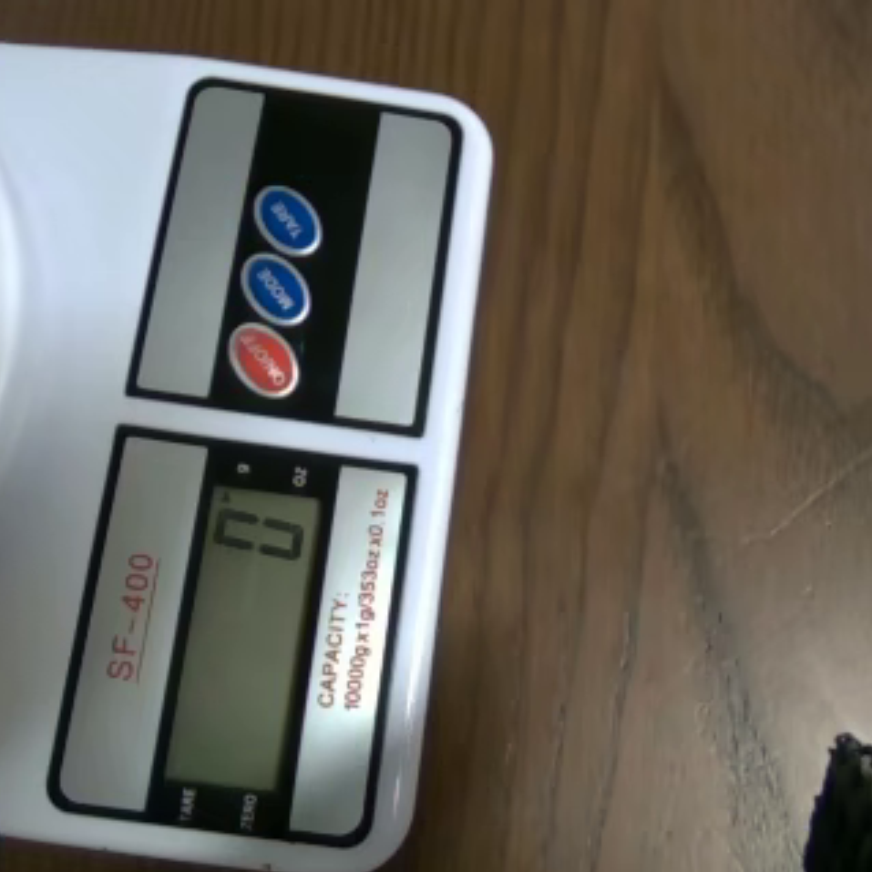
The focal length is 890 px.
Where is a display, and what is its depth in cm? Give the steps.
Pixel: (255, 561)
Opposite edges: (219, 786), (268, 492)
Apparent size = √((268 − 219)² + (786 − 492)²) = 298 px
Actual size ≈ 5.2 cm
Distance = focal length × actual size ÷ apparent size = 890 × 5.2 ÷ 298 = 15.5 cm
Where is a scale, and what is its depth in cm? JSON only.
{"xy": [99, 583], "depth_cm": 15.8}
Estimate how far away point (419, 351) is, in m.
0.169
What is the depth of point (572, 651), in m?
0.171
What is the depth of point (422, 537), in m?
0.162
